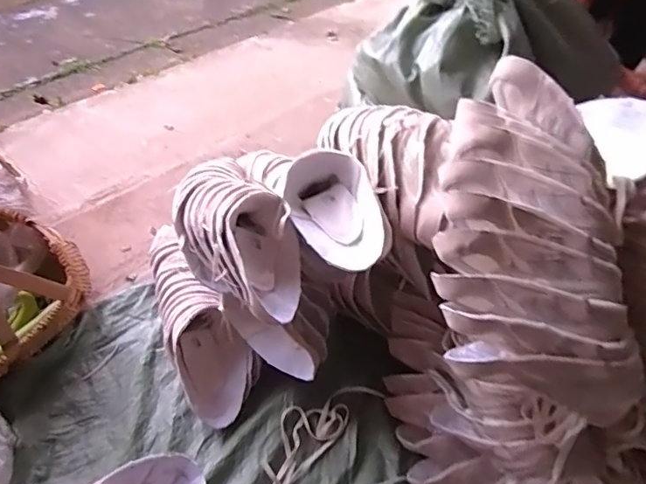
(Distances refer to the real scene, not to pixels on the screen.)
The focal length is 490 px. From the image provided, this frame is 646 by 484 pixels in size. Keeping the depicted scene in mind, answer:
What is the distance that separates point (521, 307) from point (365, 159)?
0.391 metres

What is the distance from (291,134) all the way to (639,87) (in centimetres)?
107.4

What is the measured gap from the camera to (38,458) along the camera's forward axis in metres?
0.823

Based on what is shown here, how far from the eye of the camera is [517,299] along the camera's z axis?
0.662m

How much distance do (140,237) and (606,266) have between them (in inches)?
44.66

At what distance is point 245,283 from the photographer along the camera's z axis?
74.3 cm

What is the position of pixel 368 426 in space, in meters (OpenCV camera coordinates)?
(0.081, 0.357, 0.976)

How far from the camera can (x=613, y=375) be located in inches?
25.58

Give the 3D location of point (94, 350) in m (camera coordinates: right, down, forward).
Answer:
(-0.505, 0.241, 1.025)

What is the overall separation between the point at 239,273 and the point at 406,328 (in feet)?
1.359

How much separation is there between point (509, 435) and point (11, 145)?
6.243 ft

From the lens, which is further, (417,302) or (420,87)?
(420,87)

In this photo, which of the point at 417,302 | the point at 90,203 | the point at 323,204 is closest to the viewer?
the point at 323,204

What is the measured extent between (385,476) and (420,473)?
2.51 inches

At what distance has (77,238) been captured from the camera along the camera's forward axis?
1.322 metres

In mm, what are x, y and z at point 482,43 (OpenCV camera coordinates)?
(369, -473, 1240)

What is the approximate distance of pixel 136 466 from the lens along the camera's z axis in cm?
74.5

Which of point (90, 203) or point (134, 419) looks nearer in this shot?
point (134, 419)

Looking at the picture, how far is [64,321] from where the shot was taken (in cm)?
94.4

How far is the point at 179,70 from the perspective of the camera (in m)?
2.364

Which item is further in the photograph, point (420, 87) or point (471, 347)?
point (420, 87)

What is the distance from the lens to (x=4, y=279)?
0.822m

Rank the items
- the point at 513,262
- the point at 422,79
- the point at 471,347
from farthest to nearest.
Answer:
the point at 422,79
the point at 471,347
the point at 513,262
